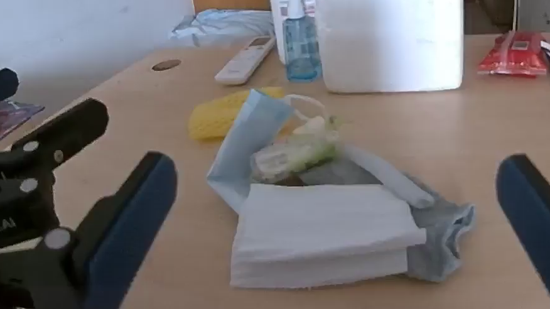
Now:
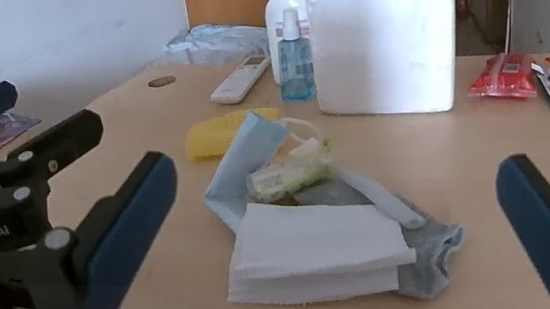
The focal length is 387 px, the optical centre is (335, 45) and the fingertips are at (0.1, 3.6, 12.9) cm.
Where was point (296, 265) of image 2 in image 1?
[301, 248]
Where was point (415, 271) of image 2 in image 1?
[425, 252]
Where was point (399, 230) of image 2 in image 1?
[408, 210]
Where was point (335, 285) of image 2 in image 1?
[342, 268]
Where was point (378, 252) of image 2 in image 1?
[387, 233]
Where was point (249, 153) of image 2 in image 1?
[253, 132]
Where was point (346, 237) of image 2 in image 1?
[353, 218]
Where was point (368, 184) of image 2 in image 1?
[375, 162]
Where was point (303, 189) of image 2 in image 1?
[309, 169]
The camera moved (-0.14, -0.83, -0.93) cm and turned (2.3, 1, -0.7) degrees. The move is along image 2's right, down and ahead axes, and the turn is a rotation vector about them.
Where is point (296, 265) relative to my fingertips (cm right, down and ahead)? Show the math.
Match in image 1: (301, 248)
Lens distortion: too large to triangulate
Estimated depth ~ 21.3 cm
Right of the camera ~ -2.5 cm
Down from the camera ~ 13.8 cm
Offset = (right, down, depth) - fingertips = (-2.5, 13.8, 21.3) - (0.1, 3.6, 12.9) = (-2.6, 10.2, 8.4) cm
Would the fingertips close on that exact spot? no
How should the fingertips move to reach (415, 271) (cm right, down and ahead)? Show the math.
Match in image 1: (425, 252)
Lens distortion: too large to triangulate
Estimated depth ~ 21.6 cm
Right of the camera ~ 5.2 cm
Down from the camera ~ 14.6 cm
Offset = (right, down, depth) - fingertips = (5.2, 14.6, 21.6) - (0.1, 3.6, 12.9) = (5.1, 11.0, 8.7) cm
Would the fingertips close on that exact spot? no
